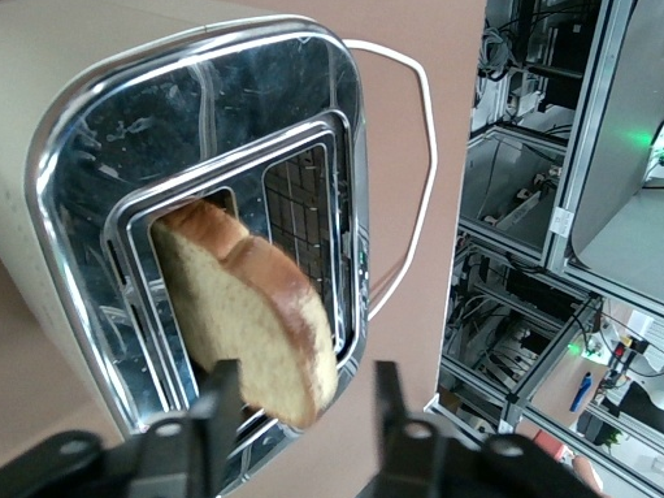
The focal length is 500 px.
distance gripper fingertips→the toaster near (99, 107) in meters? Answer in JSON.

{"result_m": 0.113}

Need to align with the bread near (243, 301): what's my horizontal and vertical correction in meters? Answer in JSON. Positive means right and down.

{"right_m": -0.026, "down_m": -0.022}

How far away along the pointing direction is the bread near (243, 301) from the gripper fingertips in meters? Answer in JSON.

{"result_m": 0.024}

